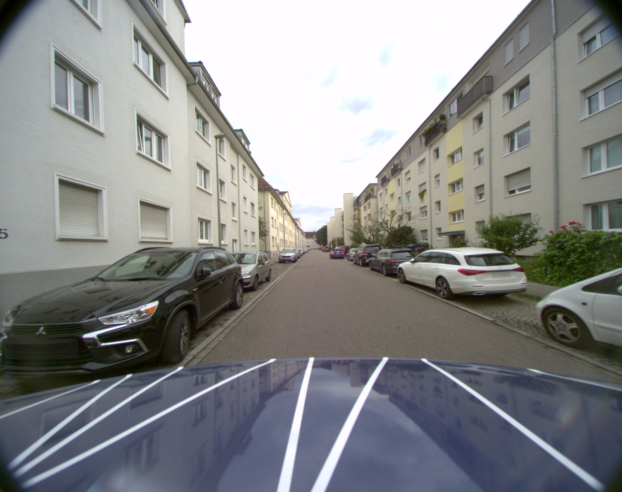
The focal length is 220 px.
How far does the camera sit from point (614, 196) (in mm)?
9389

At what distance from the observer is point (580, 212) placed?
34.8 ft

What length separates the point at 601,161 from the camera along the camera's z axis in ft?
32.6

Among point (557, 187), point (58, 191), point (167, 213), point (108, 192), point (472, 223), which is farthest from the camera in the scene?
point (472, 223)

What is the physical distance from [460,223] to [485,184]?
13.1 feet

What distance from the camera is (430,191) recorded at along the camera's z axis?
23839 millimetres

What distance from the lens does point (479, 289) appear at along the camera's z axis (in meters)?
5.44

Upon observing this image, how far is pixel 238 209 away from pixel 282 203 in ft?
78.6

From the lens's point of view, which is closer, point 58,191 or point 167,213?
point 58,191

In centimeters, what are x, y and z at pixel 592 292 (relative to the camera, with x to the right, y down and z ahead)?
(397, 61, 309)

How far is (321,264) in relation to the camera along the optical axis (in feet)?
68.7

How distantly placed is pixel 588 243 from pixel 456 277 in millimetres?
4141

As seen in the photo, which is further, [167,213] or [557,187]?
[557,187]

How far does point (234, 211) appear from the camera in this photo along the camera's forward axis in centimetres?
1854

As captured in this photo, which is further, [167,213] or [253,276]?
[167,213]

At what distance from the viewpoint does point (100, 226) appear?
634 cm

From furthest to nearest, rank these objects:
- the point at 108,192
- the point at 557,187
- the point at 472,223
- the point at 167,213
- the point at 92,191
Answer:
the point at 472,223 → the point at 557,187 → the point at 167,213 → the point at 108,192 → the point at 92,191

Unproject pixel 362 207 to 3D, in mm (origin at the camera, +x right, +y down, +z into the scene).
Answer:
(13203, -10589, 56860)

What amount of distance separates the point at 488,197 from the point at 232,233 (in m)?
19.5

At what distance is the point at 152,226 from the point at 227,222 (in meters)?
7.63

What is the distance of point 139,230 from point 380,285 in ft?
31.8

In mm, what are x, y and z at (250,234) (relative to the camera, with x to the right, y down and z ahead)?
(-6204, -1422, 21890)

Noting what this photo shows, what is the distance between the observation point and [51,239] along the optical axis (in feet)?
16.8
